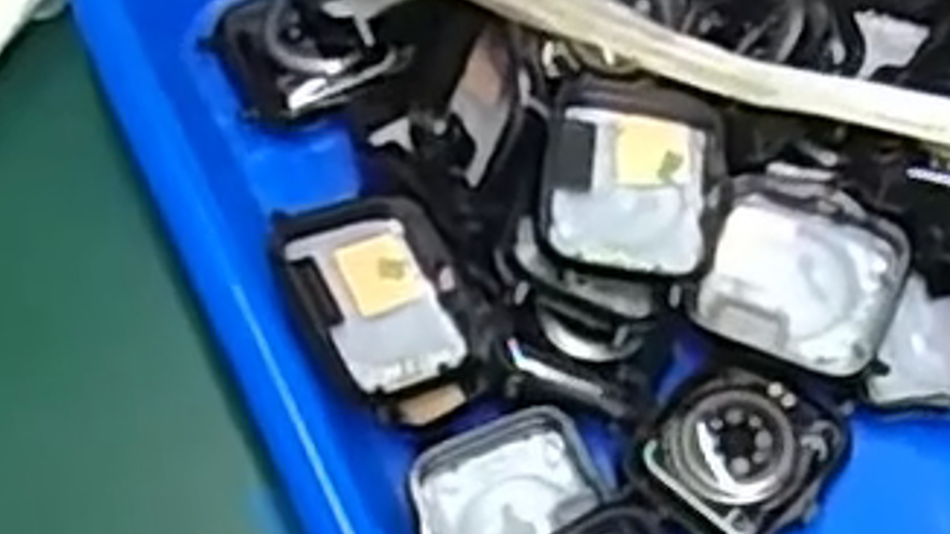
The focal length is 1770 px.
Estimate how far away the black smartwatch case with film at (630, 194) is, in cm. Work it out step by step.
Endpoints: (632, 86), (632, 280)
Physical span ≈ 4.0 cm
Apparent span = 280 − 86 = 194 px
Distance from the camera = focal length × physical span / apparent span = 1770 × 4.0 / 194 = 36.5 cm
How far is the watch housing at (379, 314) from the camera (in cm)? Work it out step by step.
Endpoints: (334, 208), (442, 423)
Physical span ≈ 4.9 cm
Apparent span = √((442 − 334)² + (423 − 208)²) = 241 px
Distance from the camera = focal length × physical span / apparent span = 1770 × 4.9 / 241 = 36.0 cm
